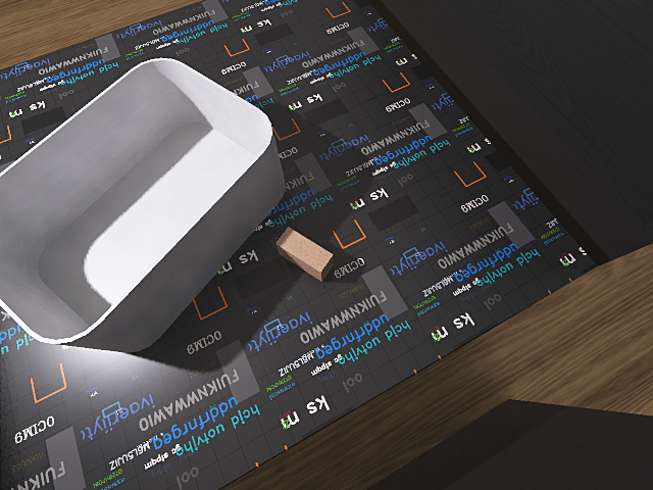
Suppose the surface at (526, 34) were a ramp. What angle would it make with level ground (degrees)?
90

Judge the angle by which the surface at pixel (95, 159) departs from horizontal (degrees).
90

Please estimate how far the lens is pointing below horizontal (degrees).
69

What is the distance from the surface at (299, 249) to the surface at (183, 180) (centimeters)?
28

